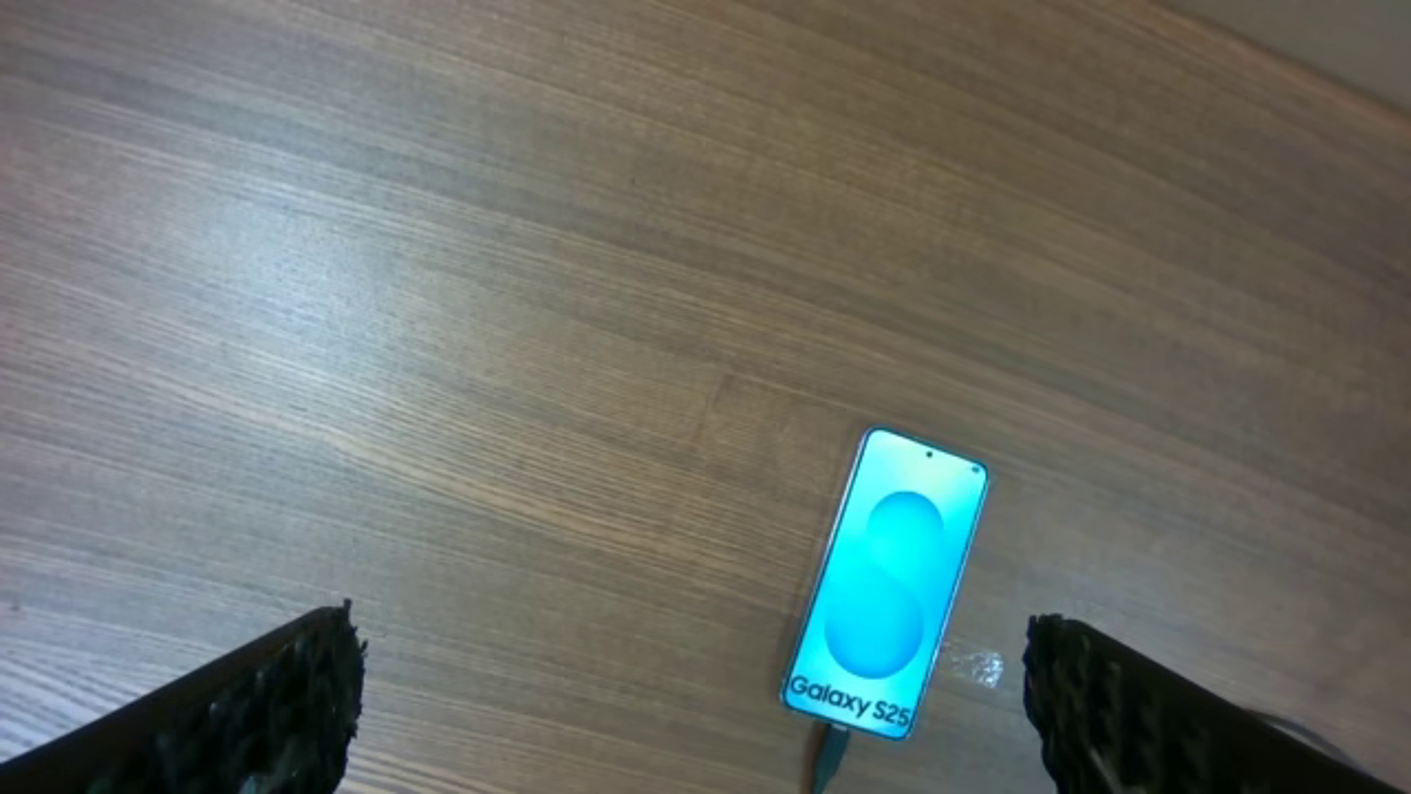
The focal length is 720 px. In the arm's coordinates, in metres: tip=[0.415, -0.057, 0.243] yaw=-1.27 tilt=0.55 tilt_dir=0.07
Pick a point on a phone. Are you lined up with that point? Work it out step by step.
Phone: at (913, 497)
Going straight down, the gripper lands at: (631, 505)
Gap right in the picture: about 0.141 m
Gap up in the picture: about 0.005 m
Picture right, in the arm's axes = (cos(yaw), sin(yaw)) = (cos(-1.27), sin(-1.27)) = (0.296, -0.955)
Picture up, in the arm's axes = (-sin(yaw), cos(yaw)) = (0.955, 0.296)
Move = gap right * picture right + gap up * picture up = 0.141 * (0.296, -0.955) + 0.005 * (0.955, 0.296) = (0.047, -0.133) m
Goal = tip + move = (0.415, -0.057) + (0.047, -0.133) = (0.462, -0.190) m
Distance to move = sqrt(0.047^2 + (-0.133)^2) = 0.141 m
Lined up (within 0.02 m)? 0.141 >= 0.02, so no
